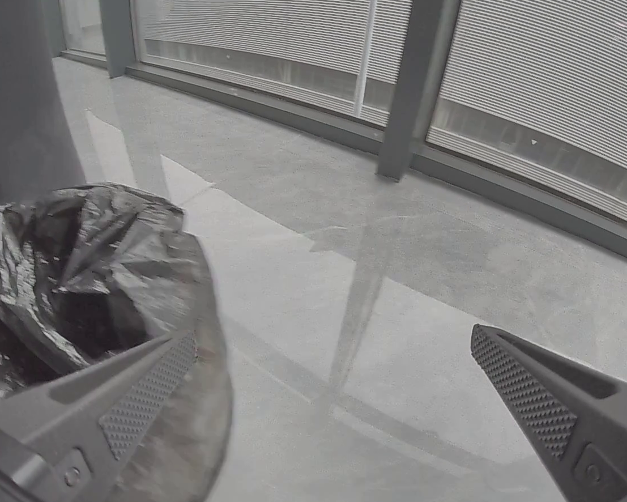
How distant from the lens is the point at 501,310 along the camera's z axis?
1.335 ft

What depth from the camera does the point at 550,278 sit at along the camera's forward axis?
440 millimetres

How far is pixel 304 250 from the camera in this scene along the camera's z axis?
48.9cm

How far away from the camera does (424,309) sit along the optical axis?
414 millimetres

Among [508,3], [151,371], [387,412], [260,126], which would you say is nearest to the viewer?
[151,371]

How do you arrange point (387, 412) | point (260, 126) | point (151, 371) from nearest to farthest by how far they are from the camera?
point (151, 371) → point (387, 412) → point (260, 126)

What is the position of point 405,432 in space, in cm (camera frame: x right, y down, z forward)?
(9.8, 20.6, 30.5)

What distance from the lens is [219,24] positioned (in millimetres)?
805

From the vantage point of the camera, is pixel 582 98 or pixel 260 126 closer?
pixel 582 98

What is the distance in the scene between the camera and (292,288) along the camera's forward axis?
437 mm

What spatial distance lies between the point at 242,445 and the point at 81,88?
1.588m

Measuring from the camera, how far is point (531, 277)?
0.444 m

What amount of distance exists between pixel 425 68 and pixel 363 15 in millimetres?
284

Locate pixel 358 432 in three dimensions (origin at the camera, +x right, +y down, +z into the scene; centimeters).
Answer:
(4.6, 20.2, 30.8)

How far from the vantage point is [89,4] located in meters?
1.104

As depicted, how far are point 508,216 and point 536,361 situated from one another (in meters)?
0.615

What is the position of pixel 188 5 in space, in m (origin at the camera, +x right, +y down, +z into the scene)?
(-0.497, -0.891, 0.814)

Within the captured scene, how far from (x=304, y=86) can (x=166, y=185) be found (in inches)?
20.08

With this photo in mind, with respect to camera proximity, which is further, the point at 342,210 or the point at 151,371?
the point at 342,210

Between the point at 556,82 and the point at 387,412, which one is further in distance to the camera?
the point at 556,82

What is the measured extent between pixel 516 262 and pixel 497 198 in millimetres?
183

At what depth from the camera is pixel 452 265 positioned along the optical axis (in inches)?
18.48

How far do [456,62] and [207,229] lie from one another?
0.642 m
